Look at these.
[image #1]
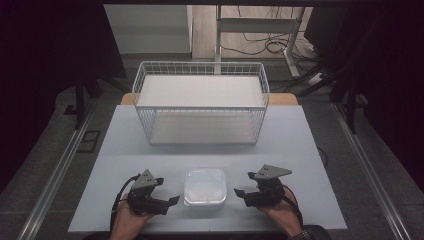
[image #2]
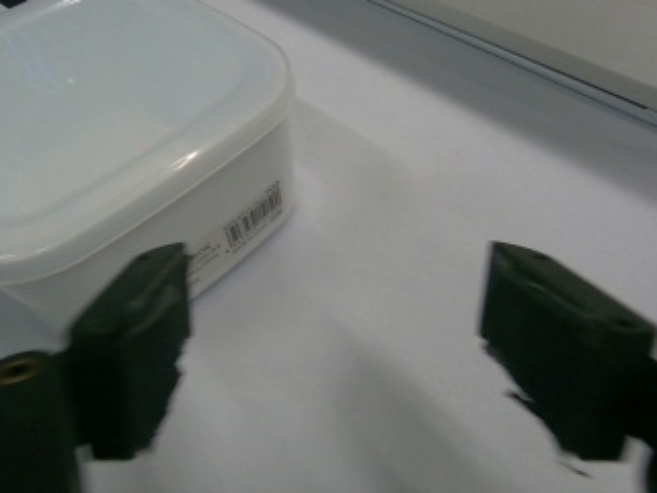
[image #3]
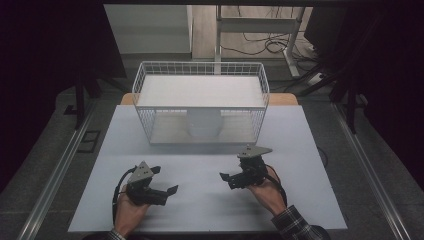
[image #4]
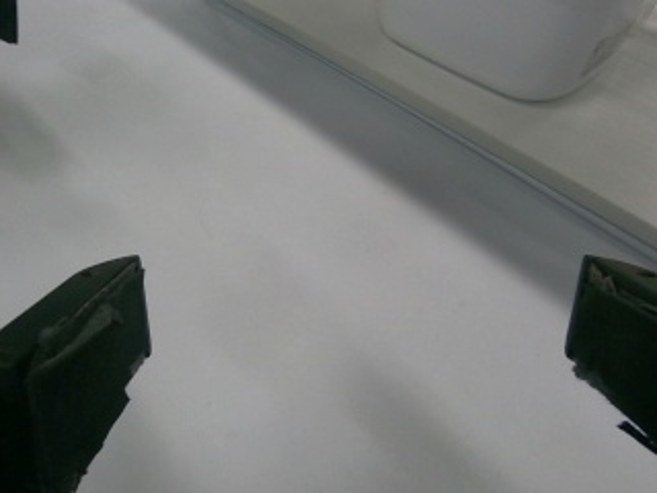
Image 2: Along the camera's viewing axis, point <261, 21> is 27 cm out.
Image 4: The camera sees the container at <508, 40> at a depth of 20 cm.
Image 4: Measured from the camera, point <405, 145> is 23 cm away.
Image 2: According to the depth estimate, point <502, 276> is 9 cm from the camera.
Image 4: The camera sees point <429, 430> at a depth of 15 cm.
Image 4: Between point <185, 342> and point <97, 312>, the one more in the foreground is point <97, 312>.
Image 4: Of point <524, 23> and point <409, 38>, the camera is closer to point <524, 23>.
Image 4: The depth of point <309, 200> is 21 cm.
